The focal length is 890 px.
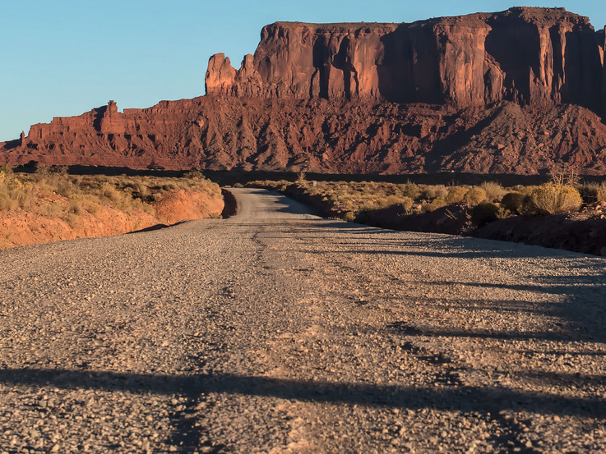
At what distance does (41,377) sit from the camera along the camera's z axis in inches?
255

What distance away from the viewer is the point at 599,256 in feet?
54.4

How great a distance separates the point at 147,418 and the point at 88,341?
2801 millimetres

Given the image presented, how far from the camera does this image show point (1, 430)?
5111 millimetres

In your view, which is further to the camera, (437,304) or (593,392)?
(437,304)

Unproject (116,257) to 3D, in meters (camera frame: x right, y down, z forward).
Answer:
(-3.44, 0.55, 17.03)

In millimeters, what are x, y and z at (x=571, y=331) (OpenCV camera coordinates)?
(2478, 958, 8014)

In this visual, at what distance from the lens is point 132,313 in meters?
9.60

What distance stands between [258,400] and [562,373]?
219cm

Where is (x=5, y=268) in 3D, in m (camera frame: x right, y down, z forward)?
(-4.75, 0.66, 14.86)

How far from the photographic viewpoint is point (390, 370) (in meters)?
6.41

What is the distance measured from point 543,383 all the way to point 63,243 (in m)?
18.2

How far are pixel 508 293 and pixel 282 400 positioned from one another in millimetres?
5935

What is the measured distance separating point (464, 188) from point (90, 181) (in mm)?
29019

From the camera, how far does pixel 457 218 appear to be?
2911cm

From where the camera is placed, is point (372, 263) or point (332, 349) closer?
point (332, 349)

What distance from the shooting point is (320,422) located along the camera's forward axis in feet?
16.6

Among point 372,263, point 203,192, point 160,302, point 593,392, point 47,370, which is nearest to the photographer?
point 593,392

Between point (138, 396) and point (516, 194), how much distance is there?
2520 centimetres

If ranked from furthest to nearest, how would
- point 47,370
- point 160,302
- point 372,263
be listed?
point 372,263
point 160,302
point 47,370

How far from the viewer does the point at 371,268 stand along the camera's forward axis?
1422 centimetres

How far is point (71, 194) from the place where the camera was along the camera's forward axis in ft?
118

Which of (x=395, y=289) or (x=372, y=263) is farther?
(x=372, y=263)
